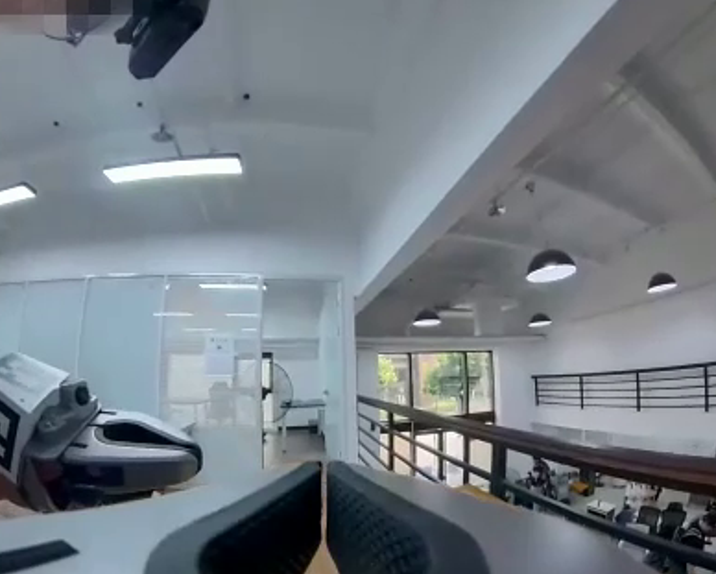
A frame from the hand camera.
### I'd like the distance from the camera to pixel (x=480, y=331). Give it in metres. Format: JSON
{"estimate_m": 5.47}

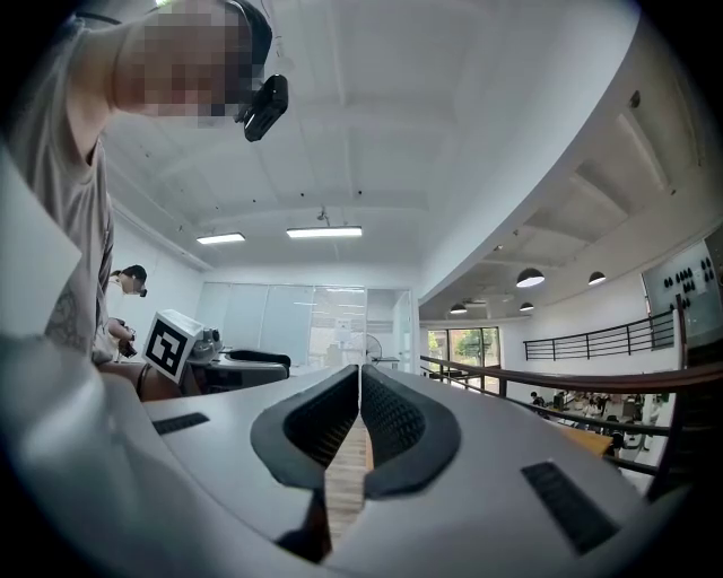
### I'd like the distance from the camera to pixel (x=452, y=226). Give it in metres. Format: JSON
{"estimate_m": 2.00}

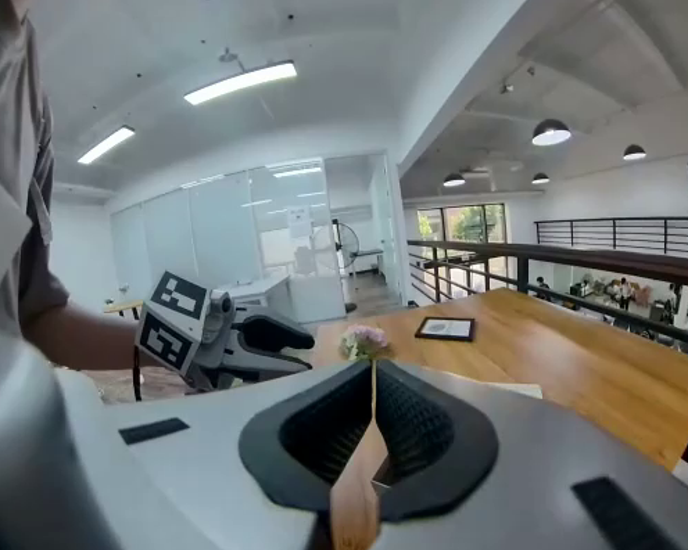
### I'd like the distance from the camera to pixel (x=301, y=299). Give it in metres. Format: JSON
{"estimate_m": 3.03}

